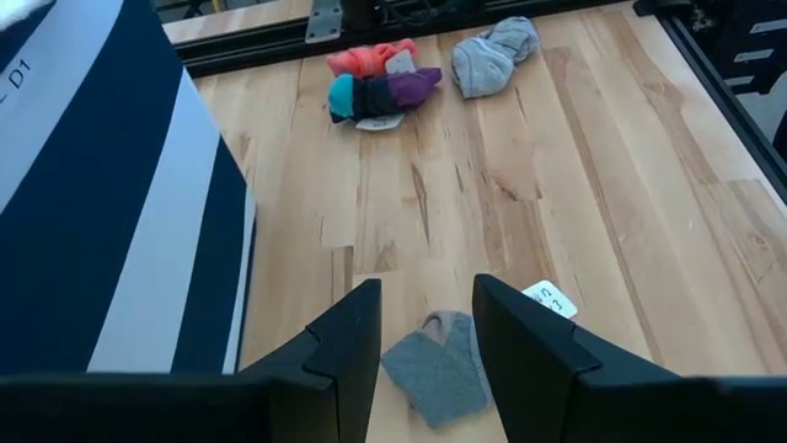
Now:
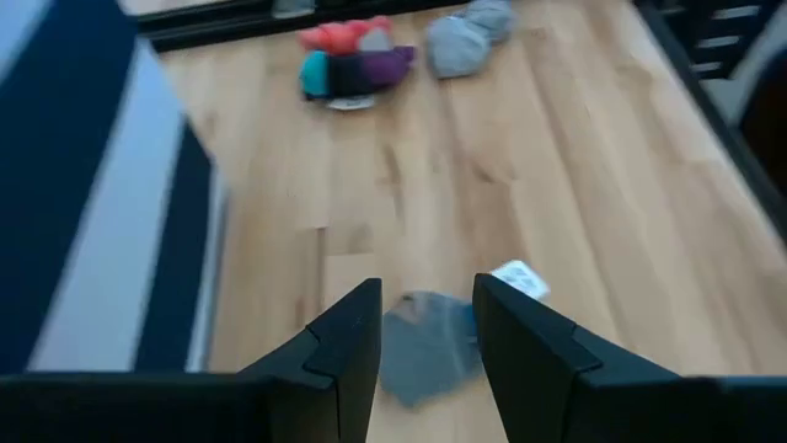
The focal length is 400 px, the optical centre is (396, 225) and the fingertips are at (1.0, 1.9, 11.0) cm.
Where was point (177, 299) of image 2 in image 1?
[212, 313]
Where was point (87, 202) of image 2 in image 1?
[138, 219]
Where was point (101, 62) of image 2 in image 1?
[148, 89]
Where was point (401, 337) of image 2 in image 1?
[427, 357]
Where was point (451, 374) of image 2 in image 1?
[479, 395]
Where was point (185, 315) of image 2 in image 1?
[219, 329]
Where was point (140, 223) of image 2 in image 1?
[180, 240]
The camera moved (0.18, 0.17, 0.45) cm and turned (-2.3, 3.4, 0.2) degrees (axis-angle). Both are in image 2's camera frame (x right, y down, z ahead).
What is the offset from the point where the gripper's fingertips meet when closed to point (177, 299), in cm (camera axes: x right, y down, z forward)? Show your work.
In image 1: (212, 313)
Lens distortion: small
With the camera's turn undone = (212, 313) rotated by (2.3, -3.4, -0.2) degrees = (184, 299)
Shift in x = 184 − 177 = 7 px, too small to triangulate
Depth by eye ≈ 30.0 cm
Right of the camera ≈ -16.6 cm
Down from the camera ≈ 5.6 cm
Offset = (right, down, depth) − fingertips = (-16.6, 5.6, 30.0) − (1.0, 1.9, 11.0) = (-17.6, 3.7, 19.0) cm
Is that point where the fingertips would close? no
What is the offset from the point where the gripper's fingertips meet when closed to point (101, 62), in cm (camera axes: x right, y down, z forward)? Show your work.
In image 1: (148, 89)
Lens distortion: small
With the camera's turn undone = (148, 89) rotated by (2.3, -3.4, -0.2) degrees = (109, 66)
Shift in x = 109 − 101 = 8 px, too small to triangulate
Depth by eye ≈ 24.5 cm
Right of the camera ≈ -18.4 cm
Down from the camera ≈ -10.2 cm
Offset = (right, down, depth) − fingertips = (-18.4, -10.2, 24.5) − (1.0, 1.9, 11.0) = (-19.4, -12.1, 13.5) cm
Is that point where the fingertips would close? no
